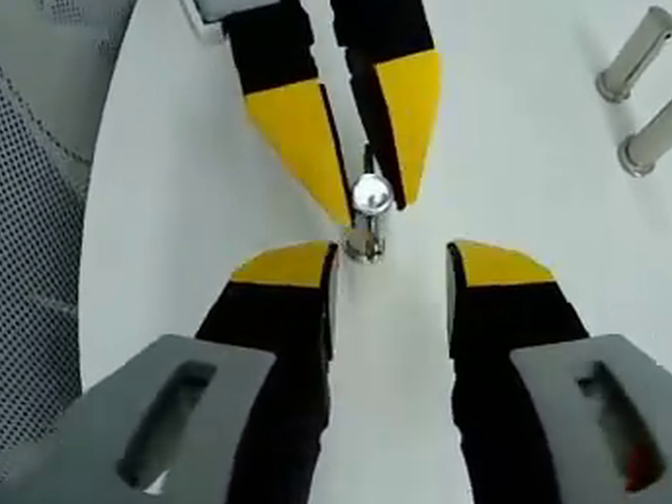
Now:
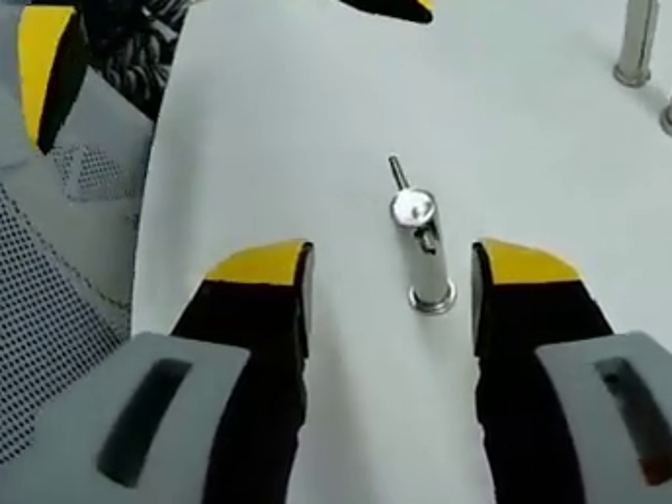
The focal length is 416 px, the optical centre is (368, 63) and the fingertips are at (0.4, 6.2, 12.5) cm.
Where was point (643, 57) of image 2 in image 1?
[630, 78]
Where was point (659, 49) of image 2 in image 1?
[647, 79]
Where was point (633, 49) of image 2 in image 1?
[624, 67]
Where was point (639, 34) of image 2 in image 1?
[636, 57]
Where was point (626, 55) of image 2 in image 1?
[615, 68]
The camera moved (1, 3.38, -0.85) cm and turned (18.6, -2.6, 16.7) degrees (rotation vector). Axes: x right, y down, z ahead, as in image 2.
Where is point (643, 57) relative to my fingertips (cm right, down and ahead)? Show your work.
In image 1: (630, 78)
Lens distortion: too large to triangulate
Depth by eye ≈ 20.6 cm
Right of the camera ≈ 16.1 cm
Down from the camera ≈ -0.3 cm
Offset = (right, down, depth) - fingertips = (16.1, -0.3, 20.6) - (0.4, 6.2, 12.5) = (15.7, -6.5, 8.1) cm
Is that point where the fingertips would close? no
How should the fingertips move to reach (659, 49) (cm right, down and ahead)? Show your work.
In image 1: (647, 79)
Lens distortion: too large to triangulate
Depth by eye ≈ 23.8 cm
Right of the camera ≈ 20.2 cm
Down from the camera ≈ -0.9 cm
Offset = (right, down, depth) - fingertips = (20.2, -0.9, 23.8) - (0.4, 6.2, 12.5) = (19.8, -7.1, 11.3) cm
Is that point where the fingertips would close? no
